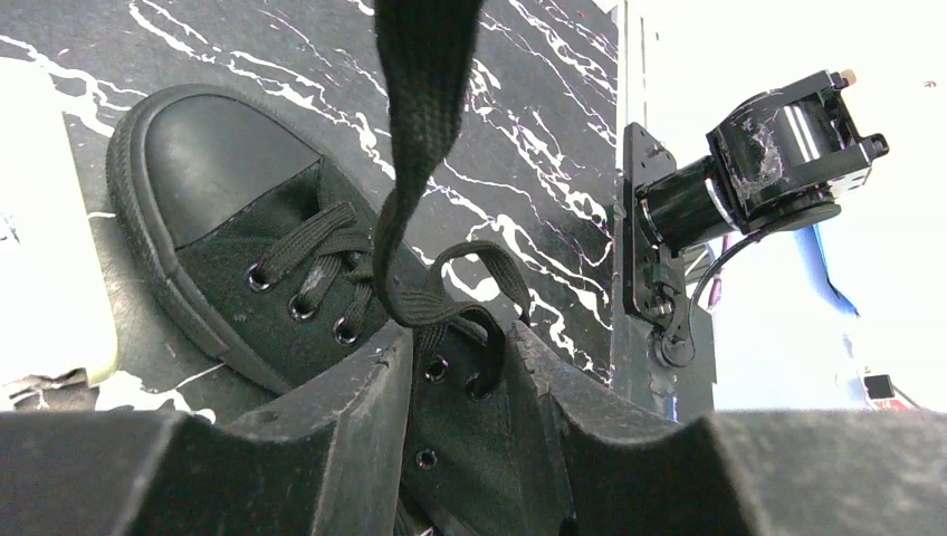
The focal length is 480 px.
Compared with the jaws, is the black shoe at (248,218) on the left or the right?
left

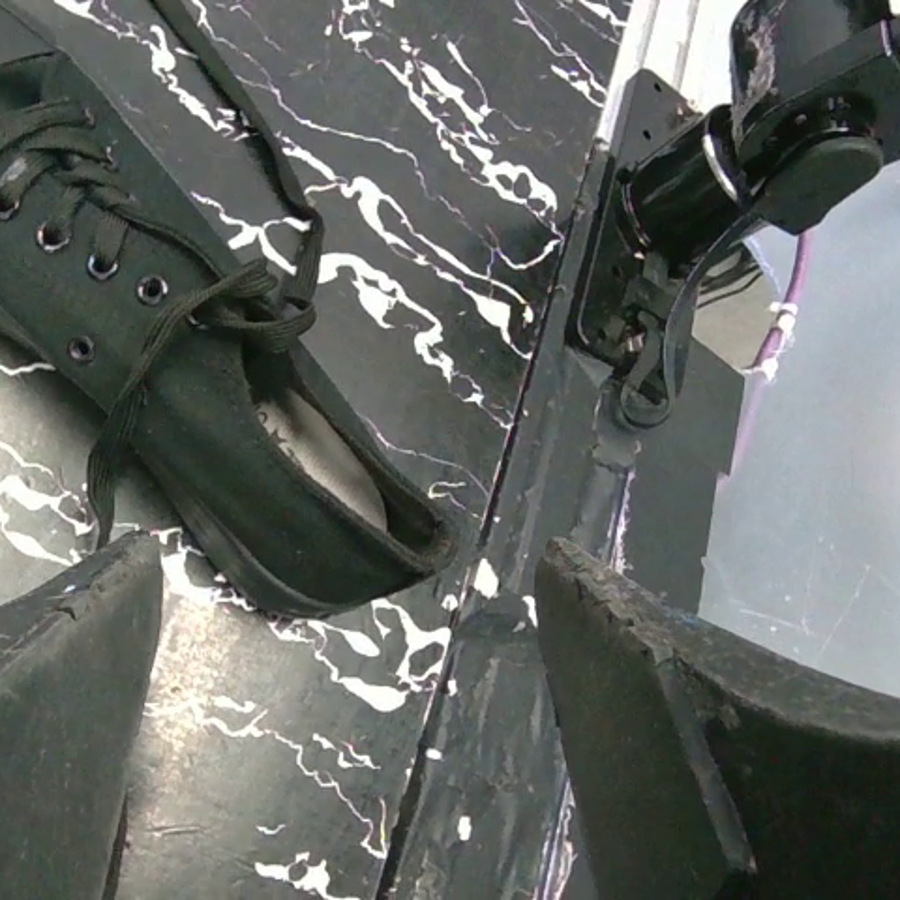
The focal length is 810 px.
Compared with the jaws, is the shoe on the left or the right?
left

